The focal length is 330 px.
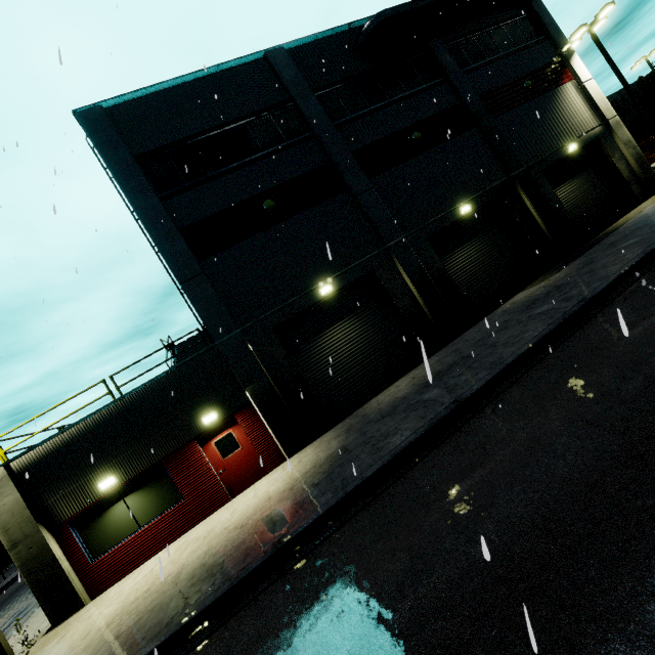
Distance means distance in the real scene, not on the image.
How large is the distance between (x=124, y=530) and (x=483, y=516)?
1130 centimetres

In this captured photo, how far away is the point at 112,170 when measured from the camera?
39.3 ft

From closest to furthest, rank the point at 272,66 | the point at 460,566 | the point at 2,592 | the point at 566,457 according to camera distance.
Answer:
the point at 460,566
the point at 566,457
the point at 272,66
the point at 2,592

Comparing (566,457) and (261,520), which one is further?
(261,520)

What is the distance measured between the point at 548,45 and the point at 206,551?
28567 millimetres

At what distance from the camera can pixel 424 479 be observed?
6.19 meters

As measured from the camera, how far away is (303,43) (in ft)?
49.0

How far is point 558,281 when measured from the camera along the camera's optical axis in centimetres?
1283

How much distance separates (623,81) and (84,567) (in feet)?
107

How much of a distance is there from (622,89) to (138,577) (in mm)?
75548

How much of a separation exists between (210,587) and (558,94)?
26187mm

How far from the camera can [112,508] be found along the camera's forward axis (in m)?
10.6

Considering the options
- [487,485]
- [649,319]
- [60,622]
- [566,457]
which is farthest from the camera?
[60,622]

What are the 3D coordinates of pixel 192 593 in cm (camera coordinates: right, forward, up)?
(-276, 671, -544)

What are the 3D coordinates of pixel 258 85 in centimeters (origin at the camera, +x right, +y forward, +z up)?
(-297, 1409, 1042)

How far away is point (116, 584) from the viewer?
9.95 metres

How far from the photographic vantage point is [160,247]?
39.1 feet

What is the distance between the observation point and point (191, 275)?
39.3ft

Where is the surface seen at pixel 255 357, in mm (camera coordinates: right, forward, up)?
(-2645, 12008, -1107)

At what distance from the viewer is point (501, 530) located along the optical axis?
164 inches

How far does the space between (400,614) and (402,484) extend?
265 centimetres

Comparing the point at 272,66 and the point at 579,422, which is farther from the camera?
the point at 272,66

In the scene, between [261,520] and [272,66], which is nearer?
[261,520]
